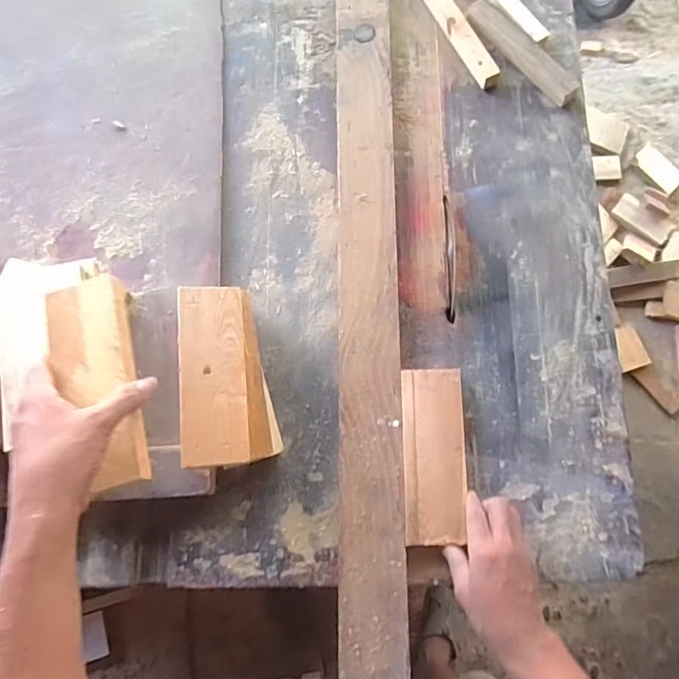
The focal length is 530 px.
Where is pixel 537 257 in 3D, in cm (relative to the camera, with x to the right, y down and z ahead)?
(25.1, -10.3, 66.0)

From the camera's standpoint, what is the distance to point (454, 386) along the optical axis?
606 millimetres

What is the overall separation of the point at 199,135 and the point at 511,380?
52.0 cm

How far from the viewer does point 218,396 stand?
55.3 cm

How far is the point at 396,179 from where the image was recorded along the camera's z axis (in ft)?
2.31

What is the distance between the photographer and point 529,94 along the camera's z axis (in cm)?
73.0

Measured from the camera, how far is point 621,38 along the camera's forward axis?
6.455 ft

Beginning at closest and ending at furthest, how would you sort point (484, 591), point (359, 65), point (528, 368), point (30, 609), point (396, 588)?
point (30, 609) → point (484, 591) → point (396, 588) → point (528, 368) → point (359, 65)

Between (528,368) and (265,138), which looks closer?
(528,368)

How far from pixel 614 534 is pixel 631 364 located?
1053 mm

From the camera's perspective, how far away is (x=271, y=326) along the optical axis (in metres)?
0.66

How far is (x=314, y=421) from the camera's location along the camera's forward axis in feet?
2.06

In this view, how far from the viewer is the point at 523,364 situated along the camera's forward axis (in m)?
0.63

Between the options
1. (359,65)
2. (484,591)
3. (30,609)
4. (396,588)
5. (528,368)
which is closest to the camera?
(30,609)

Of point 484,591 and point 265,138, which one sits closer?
point 484,591

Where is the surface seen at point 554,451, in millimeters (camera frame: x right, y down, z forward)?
(250, 129, 600)

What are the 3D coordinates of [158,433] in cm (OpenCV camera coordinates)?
(-20.6, 10.7, 61.9)

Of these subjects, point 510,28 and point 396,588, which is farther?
point 510,28

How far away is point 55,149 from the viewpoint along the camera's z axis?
72.6cm

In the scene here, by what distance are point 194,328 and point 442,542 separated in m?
0.35

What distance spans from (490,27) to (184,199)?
0.49 meters

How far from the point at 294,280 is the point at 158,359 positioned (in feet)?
0.62

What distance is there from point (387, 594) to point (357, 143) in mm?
548
